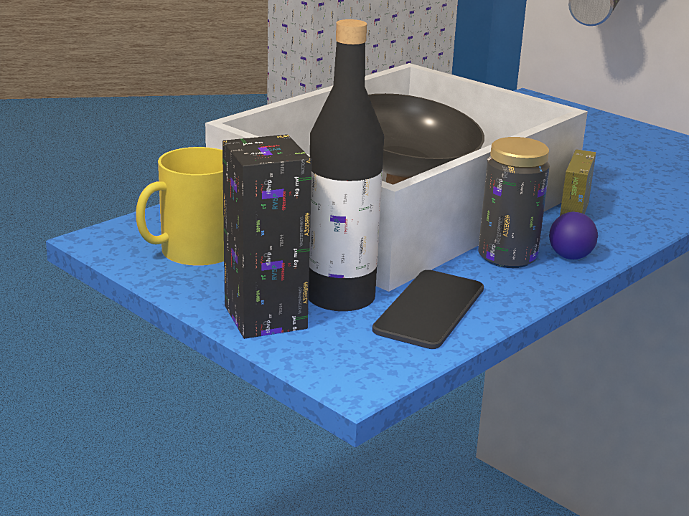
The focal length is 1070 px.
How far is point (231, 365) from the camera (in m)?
1.079
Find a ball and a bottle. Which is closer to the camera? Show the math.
Ball: pixel (573, 235), depth ≈ 124.9 cm
Bottle: pixel (346, 183), depth ≈ 108.2 cm
Compare the depths: 108.2 < 124.9
Closer to the camera: bottle
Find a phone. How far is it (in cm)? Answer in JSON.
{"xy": [428, 309], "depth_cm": 114.2}
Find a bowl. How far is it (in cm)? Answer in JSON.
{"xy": [422, 133], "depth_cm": 145.9}
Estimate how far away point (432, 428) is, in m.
2.362
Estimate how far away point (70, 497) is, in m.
2.106
